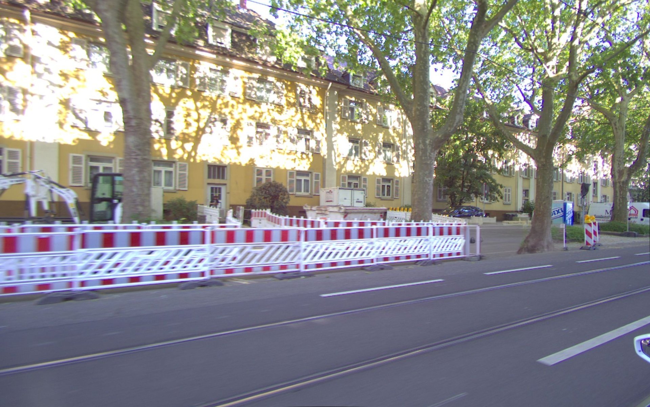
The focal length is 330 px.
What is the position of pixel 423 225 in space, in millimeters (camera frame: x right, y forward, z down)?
(2773, 9622, 546)

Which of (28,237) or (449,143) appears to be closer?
(28,237)

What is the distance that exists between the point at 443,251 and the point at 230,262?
6.35 metres

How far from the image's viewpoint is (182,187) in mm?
19915

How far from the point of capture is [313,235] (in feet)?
25.3

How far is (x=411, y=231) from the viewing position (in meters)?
9.37

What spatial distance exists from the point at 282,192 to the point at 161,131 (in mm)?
7732

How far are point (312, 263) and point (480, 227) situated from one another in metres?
6.21

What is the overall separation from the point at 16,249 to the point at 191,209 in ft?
40.6

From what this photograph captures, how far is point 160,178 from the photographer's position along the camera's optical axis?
19462 millimetres

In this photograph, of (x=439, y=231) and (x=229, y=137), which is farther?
(x=229, y=137)

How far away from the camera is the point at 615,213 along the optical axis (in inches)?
979

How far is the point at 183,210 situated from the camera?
17.4m

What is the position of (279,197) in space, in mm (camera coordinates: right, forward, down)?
(-2926, 20413, -512)

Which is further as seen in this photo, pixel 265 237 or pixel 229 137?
pixel 229 137

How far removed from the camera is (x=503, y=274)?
7.49 metres

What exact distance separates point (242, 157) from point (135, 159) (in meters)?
13.1

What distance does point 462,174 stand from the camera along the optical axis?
28.9 m

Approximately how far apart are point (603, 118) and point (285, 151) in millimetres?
29745

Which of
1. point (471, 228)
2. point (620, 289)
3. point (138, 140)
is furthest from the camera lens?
point (471, 228)

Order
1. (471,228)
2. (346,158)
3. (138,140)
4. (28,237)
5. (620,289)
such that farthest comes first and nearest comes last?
1. (346,158)
2. (471,228)
3. (138,140)
4. (620,289)
5. (28,237)

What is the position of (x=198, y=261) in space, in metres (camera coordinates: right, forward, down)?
(-3.01, 7.79, 1.25)

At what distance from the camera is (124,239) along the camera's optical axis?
5811 mm
